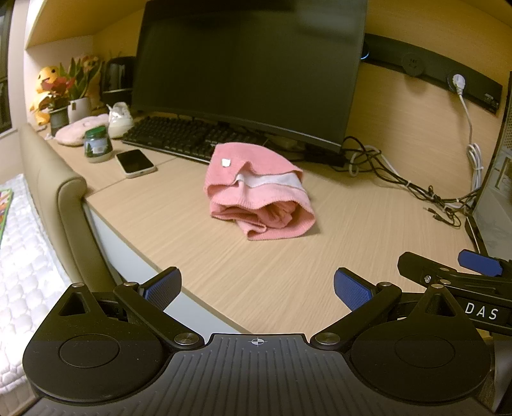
- If the screen darkens row by row starting at the top, which of the phone or the curved dark monitor goes dark first?
- the curved dark monitor
- With the camera turned upside down around its lens axis, which side of the curved dark monitor would the phone be on, left or right?
- right
- If you cut the photo vertically between the phone and the curved dark monitor, would the curved dark monitor be on the left-hand piece?
- no
- With a gradient filter shading the upper part of the frame, which of the phone or the curved dark monitor receives heavier shading?
- the curved dark monitor
